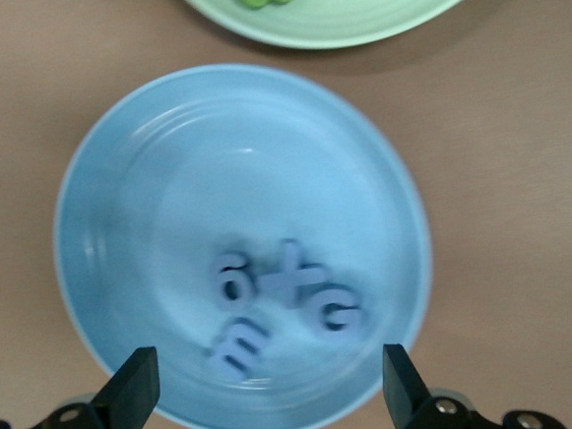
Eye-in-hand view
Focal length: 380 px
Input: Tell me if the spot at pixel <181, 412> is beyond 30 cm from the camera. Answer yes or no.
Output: No.
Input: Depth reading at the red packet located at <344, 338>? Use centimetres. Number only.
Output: Not in view.
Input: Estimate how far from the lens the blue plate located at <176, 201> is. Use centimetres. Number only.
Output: 22.3
